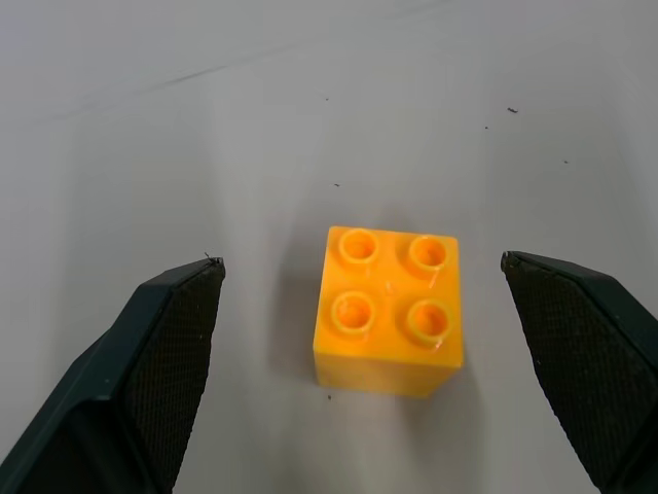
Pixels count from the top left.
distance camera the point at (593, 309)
6.8 centimeters

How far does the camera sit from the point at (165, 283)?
7.5 centimeters

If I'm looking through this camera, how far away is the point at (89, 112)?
16.1 centimeters

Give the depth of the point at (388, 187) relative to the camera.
14.4 centimeters

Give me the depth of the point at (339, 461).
10.9 centimeters

